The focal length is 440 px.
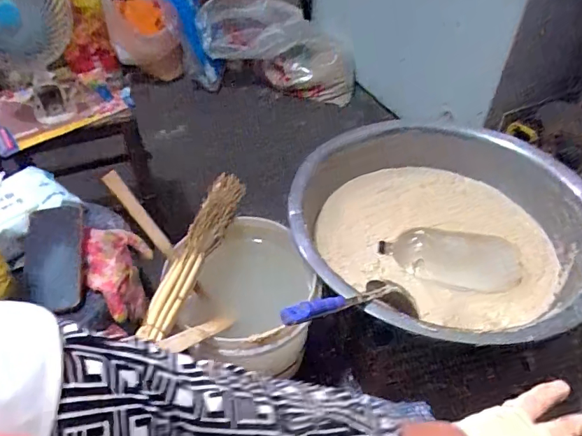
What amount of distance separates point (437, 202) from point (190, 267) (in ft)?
1.739

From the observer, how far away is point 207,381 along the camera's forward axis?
10.67 inches

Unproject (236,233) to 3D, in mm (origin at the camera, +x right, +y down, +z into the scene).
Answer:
(-102, 28, 819)

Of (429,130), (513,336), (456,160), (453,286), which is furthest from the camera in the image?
(456,160)

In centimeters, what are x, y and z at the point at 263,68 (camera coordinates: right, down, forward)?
(-10.5, -56.9, 166.7)

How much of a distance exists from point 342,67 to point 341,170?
0.909 m

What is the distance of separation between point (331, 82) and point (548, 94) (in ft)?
2.454

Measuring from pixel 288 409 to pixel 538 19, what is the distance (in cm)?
121.0

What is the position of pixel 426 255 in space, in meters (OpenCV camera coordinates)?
(0.252, 0.070, 0.835)

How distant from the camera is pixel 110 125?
39.44 inches

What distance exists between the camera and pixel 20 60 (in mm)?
1033

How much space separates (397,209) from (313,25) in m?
1.001

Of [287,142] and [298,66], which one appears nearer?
[298,66]

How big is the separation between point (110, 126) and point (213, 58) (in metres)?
0.882

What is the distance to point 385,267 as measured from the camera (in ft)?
2.723

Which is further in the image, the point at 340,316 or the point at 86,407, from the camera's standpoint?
the point at 340,316

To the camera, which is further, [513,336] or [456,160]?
[456,160]

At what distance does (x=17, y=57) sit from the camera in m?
1.037

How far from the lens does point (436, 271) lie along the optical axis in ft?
2.737

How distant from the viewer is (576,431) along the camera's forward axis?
394 mm

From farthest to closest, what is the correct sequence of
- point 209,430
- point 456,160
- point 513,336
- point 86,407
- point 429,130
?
point 456,160 > point 429,130 > point 513,336 > point 209,430 > point 86,407

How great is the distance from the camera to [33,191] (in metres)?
0.663

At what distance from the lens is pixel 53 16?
0.931 meters
